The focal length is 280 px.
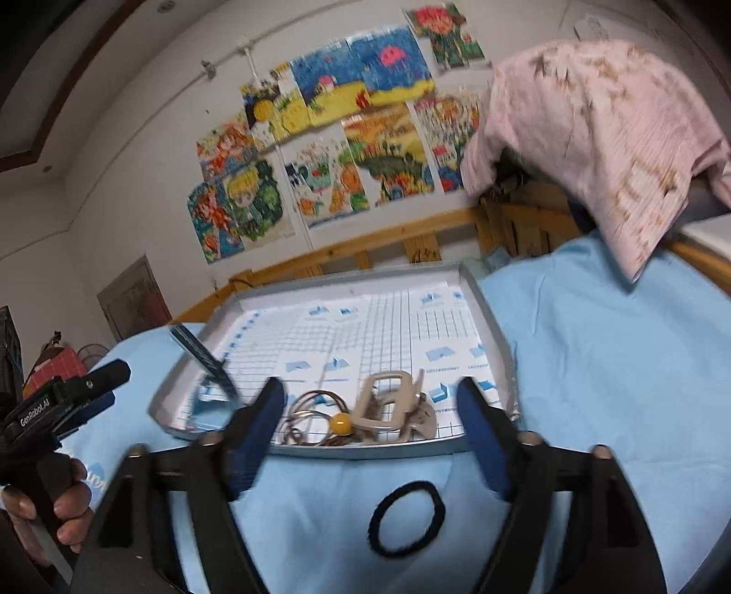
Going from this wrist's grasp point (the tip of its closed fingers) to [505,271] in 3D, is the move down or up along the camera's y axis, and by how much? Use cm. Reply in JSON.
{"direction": "up", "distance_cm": 8.3}

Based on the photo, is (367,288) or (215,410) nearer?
(215,410)

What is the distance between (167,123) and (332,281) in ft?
4.669

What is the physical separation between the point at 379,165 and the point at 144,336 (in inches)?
35.83

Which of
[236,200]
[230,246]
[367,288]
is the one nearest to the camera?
[367,288]

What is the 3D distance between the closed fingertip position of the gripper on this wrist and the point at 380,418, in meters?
0.090

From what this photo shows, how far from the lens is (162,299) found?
1.335 meters

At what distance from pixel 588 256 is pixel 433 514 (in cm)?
30.1

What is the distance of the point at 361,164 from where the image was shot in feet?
3.092

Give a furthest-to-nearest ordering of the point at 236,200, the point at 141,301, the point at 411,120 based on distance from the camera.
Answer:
the point at 141,301
the point at 236,200
the point at 411,120

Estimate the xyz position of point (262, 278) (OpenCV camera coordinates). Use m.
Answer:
(-0.440, -0.129, 1.124)

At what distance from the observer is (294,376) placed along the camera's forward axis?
0.271m

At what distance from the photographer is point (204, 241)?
1.150 meters

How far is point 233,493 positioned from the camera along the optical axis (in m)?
0.059

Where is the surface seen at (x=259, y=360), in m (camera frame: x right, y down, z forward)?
(-0.122, 0.059, 0.299)

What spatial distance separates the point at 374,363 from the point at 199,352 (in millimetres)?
159

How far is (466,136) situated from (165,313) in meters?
1.786

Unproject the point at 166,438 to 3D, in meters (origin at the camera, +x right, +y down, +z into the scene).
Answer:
(-0.230, 0.149, 0.235)

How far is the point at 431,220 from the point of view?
956mm

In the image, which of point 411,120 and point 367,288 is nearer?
point 367,288

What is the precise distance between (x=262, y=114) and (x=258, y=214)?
43.8 cm

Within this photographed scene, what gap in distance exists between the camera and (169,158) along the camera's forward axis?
99.8 cm

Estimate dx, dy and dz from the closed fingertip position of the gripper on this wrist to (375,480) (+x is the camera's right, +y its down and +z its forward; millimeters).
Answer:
(4, 83, 42)

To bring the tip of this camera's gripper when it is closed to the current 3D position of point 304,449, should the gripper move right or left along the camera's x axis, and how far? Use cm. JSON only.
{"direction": "left", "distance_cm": 4.4}

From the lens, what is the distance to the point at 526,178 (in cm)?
59.4

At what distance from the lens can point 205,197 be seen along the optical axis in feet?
3.490

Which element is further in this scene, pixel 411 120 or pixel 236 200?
pixel 236 200
